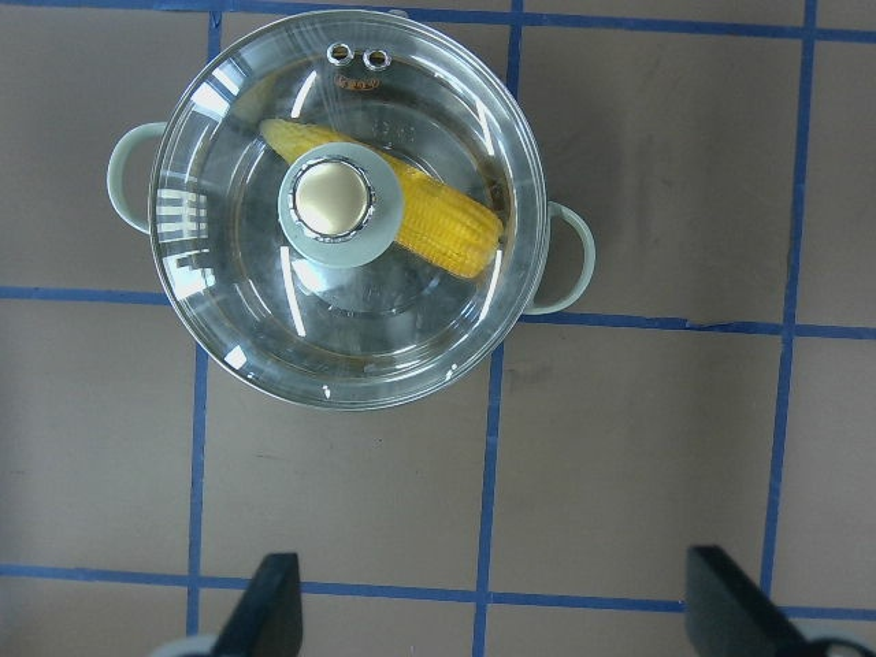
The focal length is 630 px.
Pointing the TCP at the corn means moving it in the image up.
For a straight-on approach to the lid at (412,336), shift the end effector 33 millimeters left and 27 millimeters up.
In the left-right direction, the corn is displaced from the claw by 19 millimeters left.
